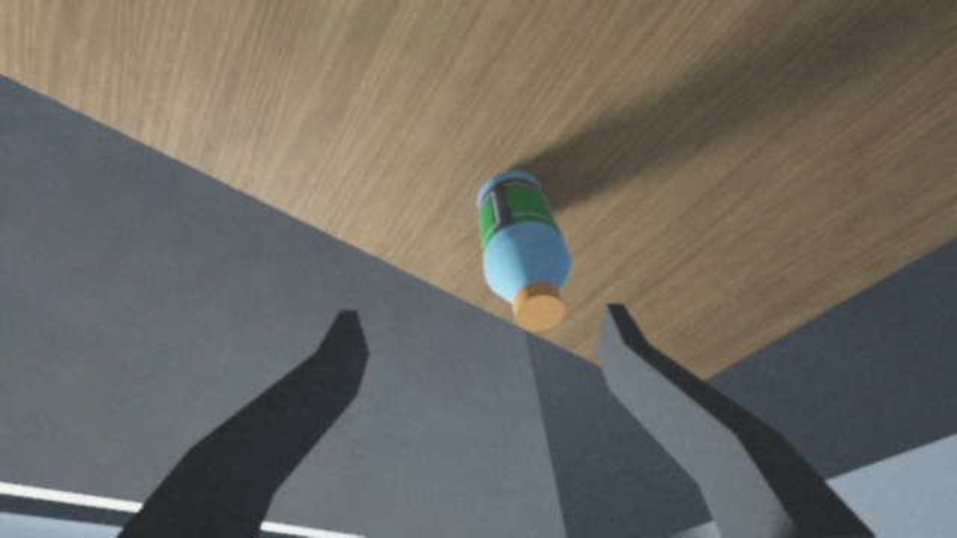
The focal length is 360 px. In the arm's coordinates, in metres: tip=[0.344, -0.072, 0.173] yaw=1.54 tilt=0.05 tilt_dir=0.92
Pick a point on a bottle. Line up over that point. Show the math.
Bottle: at (524, 248)
Going straight down, the gripper lands at: (466, 140)
Error right in the image ≈ 0.032 m
Error up in the image ≈ -0.033 m
Image right, in the arm's axes = (cos(yaw), sin(yaw)) = (cos(1.54), sin(1.54)) = (0.031, 1.000)
Image up, in the arm's axes = (-sin(yaw), cos(yaw)) = (-1.000, 0.031)
Move = error right × image right + error up × image up = 0.032 × (0.031, 1.000) + (-0.033) × (-1.000, 0.031) = (0.034, 0.031) m
Goal = tip + move = (0.344, -0.072) + (0.034, 0.031) = (0.378, -0.041) m
Distance to move = √(0.034² + 0.031²) = 0.046 m
Lined up already (within 0.02 m)? 0.046 ≥ 0.02, so no
